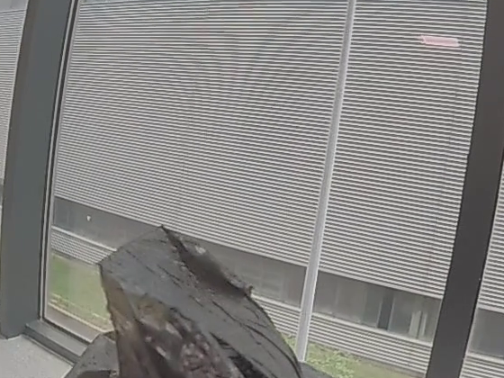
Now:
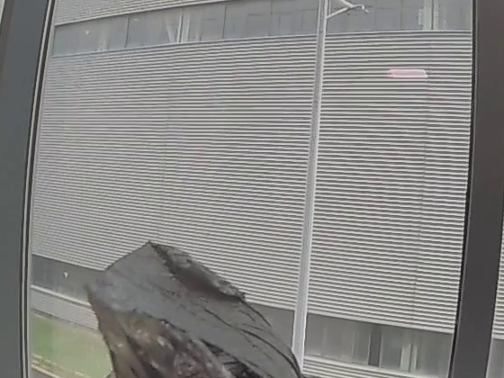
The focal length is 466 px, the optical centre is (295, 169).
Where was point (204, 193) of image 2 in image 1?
[220, 139]
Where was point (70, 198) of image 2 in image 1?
[94, 138]
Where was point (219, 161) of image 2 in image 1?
[235, 110]
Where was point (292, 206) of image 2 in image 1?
[301, 157]
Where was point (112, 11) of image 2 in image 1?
out of view
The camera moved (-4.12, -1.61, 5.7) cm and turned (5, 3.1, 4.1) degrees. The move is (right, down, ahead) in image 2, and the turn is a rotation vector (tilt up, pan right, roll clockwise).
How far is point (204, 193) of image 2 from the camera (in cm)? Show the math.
Match in image 1: (220, 139)
Lens distortion: small
With the camera's turn undone = (220, 139) rotated by (-5, -3.1, -4.1) degrees = (193, 186)
Parallax in x = 193 - 204 = -11 px
Pixels from centre = 193 - 295 = -102 px
Depth = (focal length * move right - pixels from centre * move ahead) / parallax = (466 * (-4.12) - (-102) * 5.7) / (-11) = (-1919.92 - (-581.4)) / (-11) = -1338.52 / (-11) = 121.7 cm
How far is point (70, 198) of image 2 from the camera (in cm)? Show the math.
Match in image 1: (94, 138)
Lens distortion: too large to triangulate
Depth by eye ~ 141.0 cm
